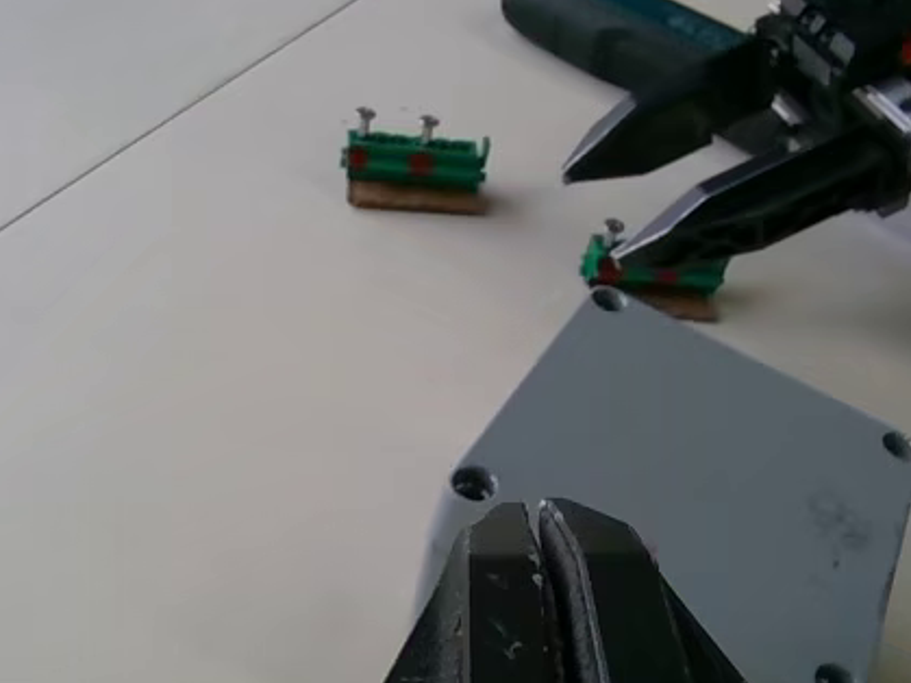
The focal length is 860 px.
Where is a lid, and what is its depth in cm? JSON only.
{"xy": [712, 492], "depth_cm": 15.8}
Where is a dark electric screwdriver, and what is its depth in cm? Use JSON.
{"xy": [622, 22], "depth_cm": 34.6}
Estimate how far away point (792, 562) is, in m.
0.152
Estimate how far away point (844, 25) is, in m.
0.234
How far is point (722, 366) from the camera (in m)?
0.178
